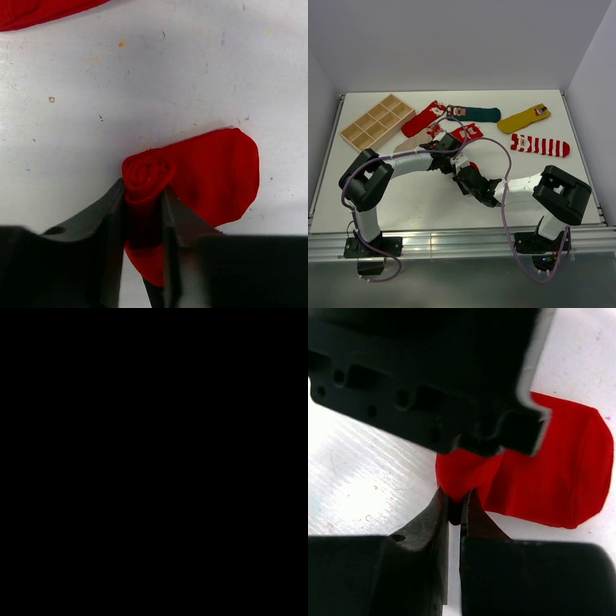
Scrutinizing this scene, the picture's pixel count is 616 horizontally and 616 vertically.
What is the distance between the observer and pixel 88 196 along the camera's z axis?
15.2cm

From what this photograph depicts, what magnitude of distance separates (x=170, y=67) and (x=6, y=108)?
0.084m

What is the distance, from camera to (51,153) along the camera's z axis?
0.133 metres

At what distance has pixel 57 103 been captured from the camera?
0.405 ft

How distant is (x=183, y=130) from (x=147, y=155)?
0.091 ft

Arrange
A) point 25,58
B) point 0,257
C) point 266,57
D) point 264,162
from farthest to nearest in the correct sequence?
point 264,162, point 266,57, point 25,58, point 0,257

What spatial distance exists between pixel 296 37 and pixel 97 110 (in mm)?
131

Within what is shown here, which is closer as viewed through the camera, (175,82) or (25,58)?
(25,58)

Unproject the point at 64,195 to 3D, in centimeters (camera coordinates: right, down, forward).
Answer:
(-5.2, 2.4, 14.6)

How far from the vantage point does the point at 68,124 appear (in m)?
0.130

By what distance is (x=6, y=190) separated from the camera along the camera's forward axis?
133 mm

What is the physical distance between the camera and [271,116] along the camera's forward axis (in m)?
0.177

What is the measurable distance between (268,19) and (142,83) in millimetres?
84

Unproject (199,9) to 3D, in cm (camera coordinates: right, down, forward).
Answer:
(2.4, -7.4, 12.8)

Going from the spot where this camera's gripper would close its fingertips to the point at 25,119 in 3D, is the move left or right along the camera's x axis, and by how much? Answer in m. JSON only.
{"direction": "left", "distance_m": 0.057}

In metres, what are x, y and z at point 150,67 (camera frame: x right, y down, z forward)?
(-0.002, -0.045, 0.132)

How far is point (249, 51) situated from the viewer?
0.487 ft

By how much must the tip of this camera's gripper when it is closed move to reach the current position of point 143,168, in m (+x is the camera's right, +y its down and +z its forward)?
(-0.001, -0.010, -0.005)

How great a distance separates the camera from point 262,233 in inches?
9.31

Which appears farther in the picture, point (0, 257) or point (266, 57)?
point (266, 57)

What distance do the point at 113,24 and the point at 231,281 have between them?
11.6cm

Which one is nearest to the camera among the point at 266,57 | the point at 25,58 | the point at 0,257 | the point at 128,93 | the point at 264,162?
the point at 0,257

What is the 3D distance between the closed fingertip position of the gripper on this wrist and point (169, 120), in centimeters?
4.1

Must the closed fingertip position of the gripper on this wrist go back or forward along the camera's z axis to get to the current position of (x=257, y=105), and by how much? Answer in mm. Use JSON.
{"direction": "forward", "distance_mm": 19}

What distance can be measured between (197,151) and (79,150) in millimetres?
71

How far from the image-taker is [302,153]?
0.207m

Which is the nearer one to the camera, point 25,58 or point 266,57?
point 25,58
